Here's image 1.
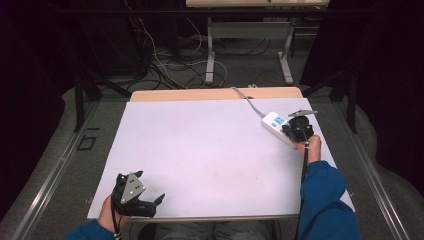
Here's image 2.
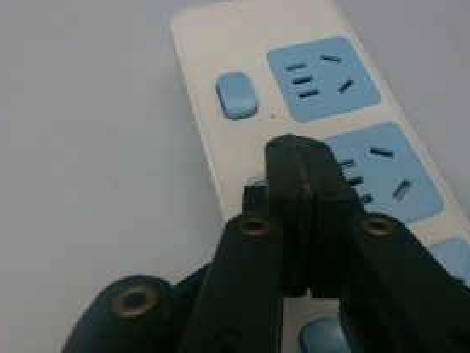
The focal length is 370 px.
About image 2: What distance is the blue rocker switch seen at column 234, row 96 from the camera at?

About 12.7 centimeters

